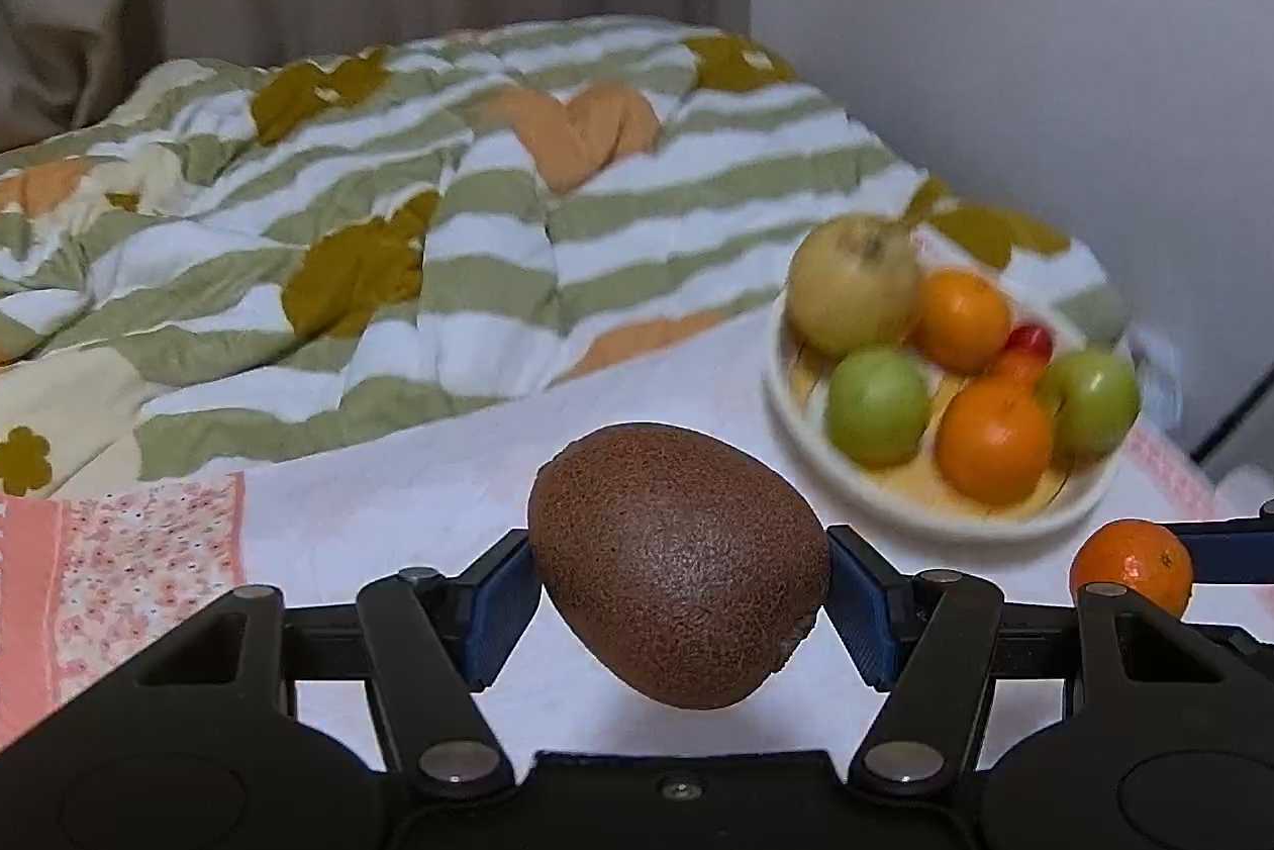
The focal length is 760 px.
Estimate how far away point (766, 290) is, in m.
0.67
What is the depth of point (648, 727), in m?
0.26
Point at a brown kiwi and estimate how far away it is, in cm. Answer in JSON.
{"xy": [679, 555], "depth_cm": 12.9}
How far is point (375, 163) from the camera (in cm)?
82.8
